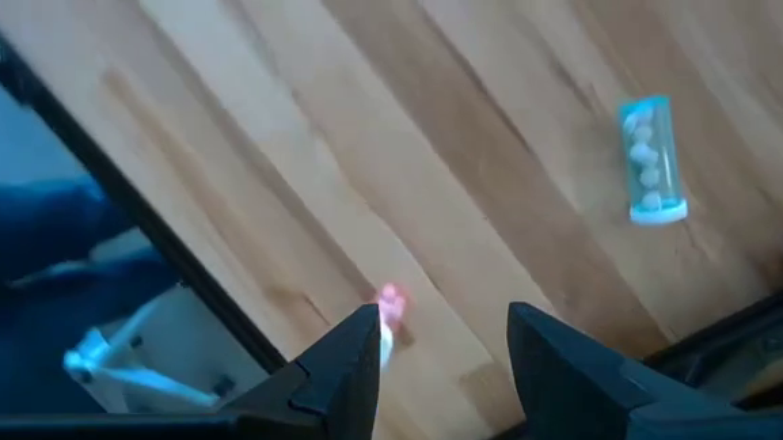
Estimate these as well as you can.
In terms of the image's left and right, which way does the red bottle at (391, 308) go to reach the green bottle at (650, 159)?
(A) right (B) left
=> A
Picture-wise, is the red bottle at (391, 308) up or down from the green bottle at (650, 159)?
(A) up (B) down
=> B
